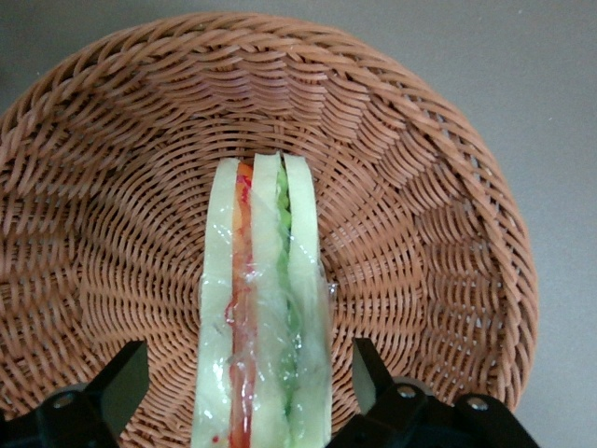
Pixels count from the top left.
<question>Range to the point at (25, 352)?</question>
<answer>Roughly 20.8 centimetres.</answer>
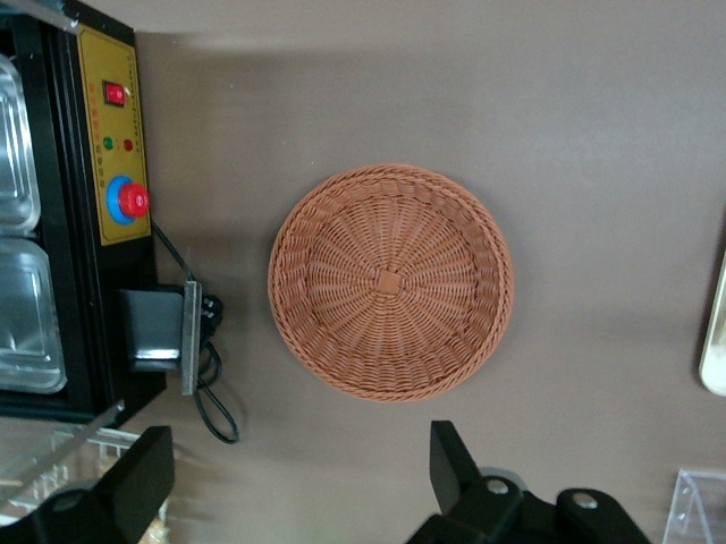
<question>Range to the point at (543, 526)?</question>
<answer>Roughly 9.9 centimetres.</answer>
